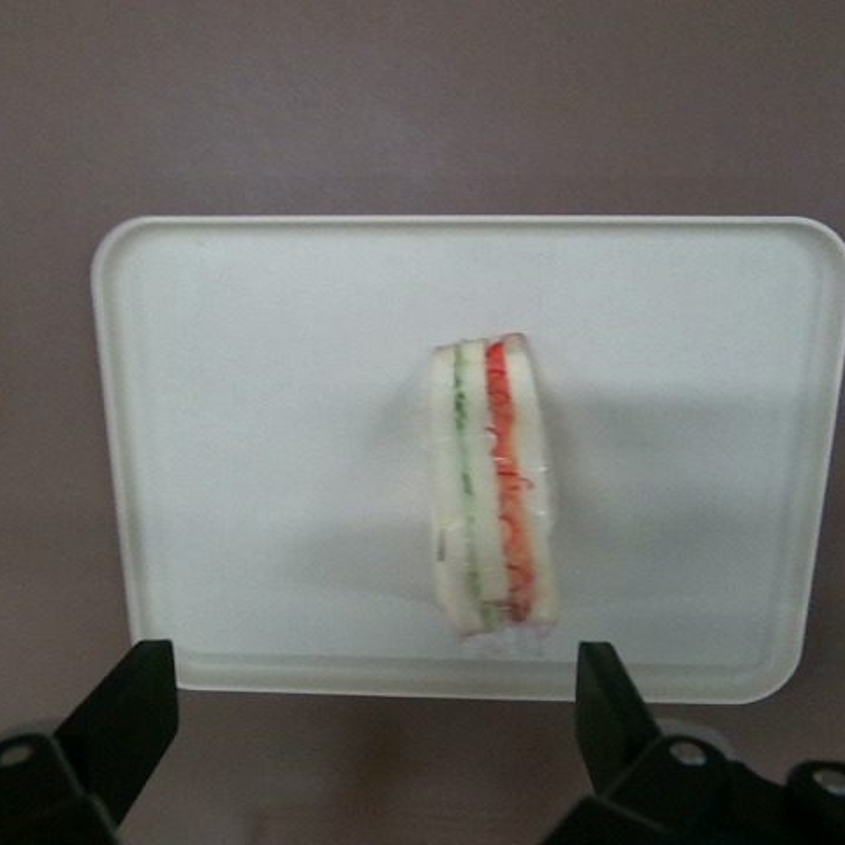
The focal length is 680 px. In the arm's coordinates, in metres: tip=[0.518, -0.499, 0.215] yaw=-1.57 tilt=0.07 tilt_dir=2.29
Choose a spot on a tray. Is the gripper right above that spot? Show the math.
Tray: pixel (264, 342)
Where the gripper would land: (426, 448)
Error right in the image ≈ -0.084 m
Error up in the image ≈ 0.058 m
Image right, in the arm's axes = (cos(yaw), sin(yaw)) = (cos(-1.57), sin(-1.57)) = (0.001, -1.000)
Image up, in the arm's axes = (-sin(yaw), cos(yaw)) = (1.000, 0.001)
Move = error right × image right + error up × image up = -0.084 × (0.001, -1.000) + 0.058 × (1.000, 0.001) = (0.058, 0.084) m
New position = tip + move = (0.518, -0.499) + (0.058, 0.084) = (0.576, -0.415) m
Distance to move = √(0.058² + 0.084²) = 0.102 m
Lined up (within 0.02 m)? 0.102 ≥ 0.02, so no
